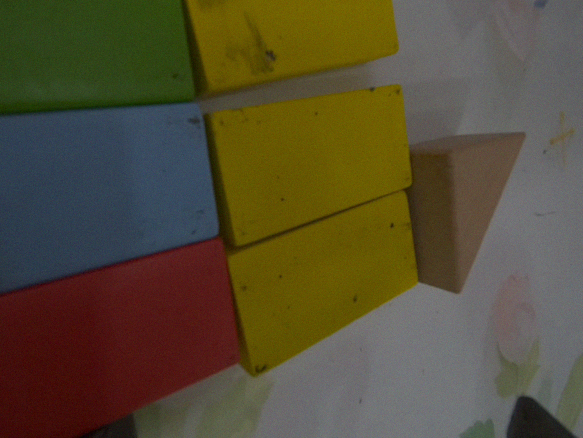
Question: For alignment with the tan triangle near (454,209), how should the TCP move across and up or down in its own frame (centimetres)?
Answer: 3.8 right and 3.1 up

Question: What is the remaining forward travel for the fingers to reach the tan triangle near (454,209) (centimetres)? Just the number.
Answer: 4.2

